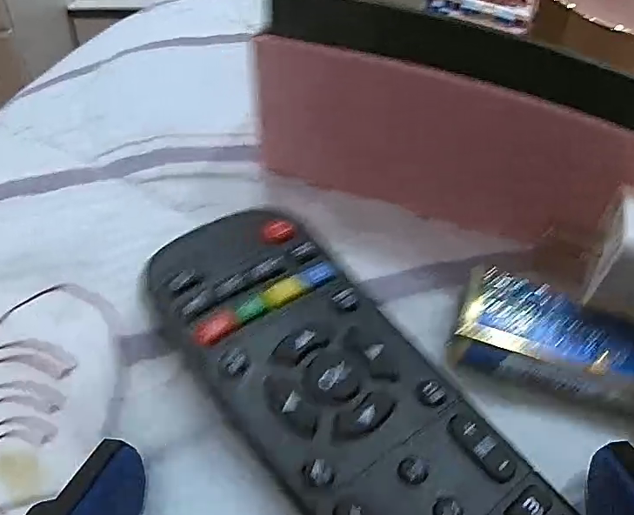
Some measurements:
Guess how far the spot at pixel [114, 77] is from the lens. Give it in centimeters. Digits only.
18.9
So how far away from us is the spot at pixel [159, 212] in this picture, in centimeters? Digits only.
14.6
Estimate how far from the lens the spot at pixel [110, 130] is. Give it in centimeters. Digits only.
16.9
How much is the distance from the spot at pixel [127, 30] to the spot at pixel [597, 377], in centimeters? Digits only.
22.8
